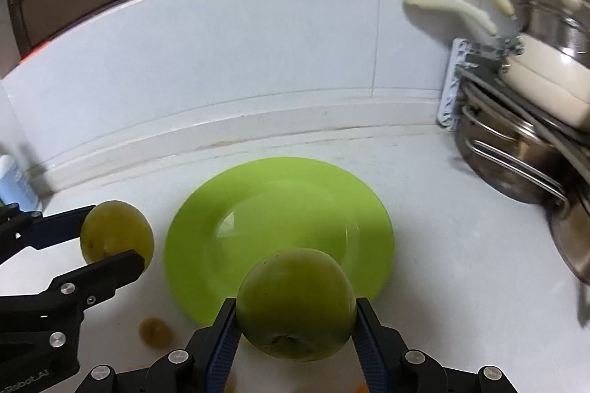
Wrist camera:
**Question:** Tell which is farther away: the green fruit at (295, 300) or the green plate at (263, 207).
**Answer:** the green plate

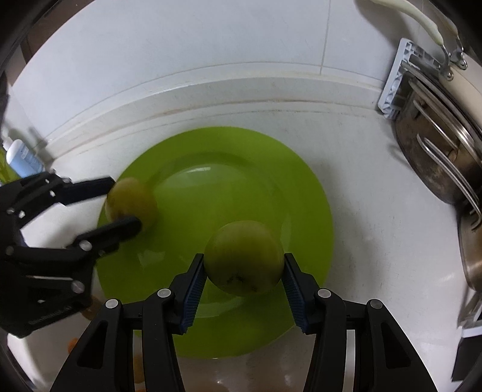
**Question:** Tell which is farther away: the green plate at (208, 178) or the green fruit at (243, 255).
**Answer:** the green plate

